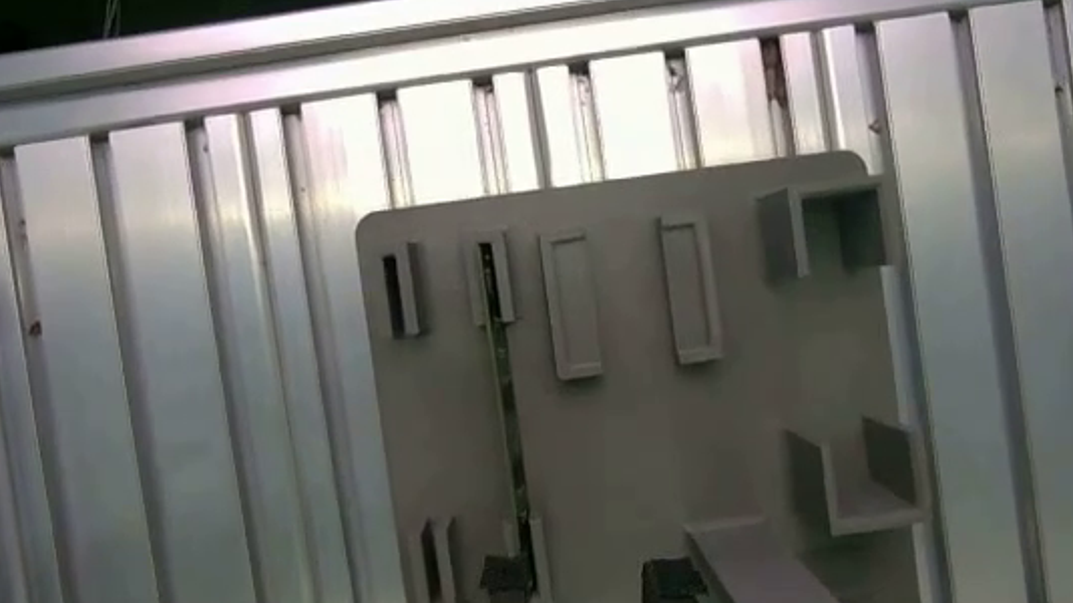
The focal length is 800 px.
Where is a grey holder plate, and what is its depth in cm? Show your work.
Pixel: (698, 334)
Edge pixels: (392, 479), (894, 412)
Span in pixels = √((894 − 392)² + (479 − 412)²) = 506 px
True span ≈ 20.5 cm
Depth = focal length × true span / span in pixels = 800 × 20.5 / 506 = 32.4 cm
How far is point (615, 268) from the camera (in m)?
0.32
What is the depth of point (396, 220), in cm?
31.9
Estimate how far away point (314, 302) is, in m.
0.33
